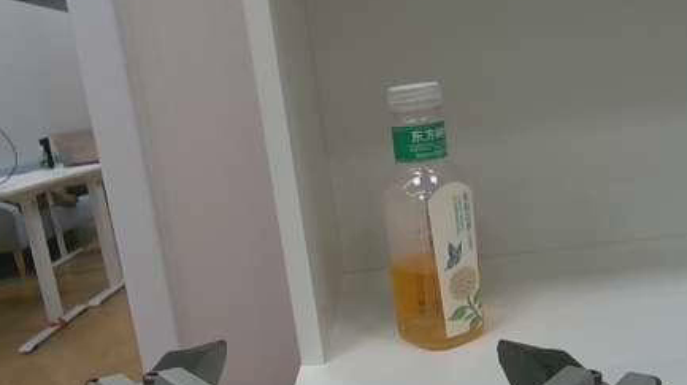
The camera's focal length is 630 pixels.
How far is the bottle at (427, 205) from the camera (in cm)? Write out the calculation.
True size ≈ 20.1 cm
Edge pixels: (416, 85), (442, 348)
Size in the image = √((442 − 416)² + (348 − 85)²) = 264 px
Distance from the camera = focal length × true size ÷ size in the image = 630 × 20.1 ÷ 264 = 48.0 cm
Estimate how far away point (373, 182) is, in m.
0.70
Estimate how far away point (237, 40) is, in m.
0.69
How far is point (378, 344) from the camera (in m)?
0.51
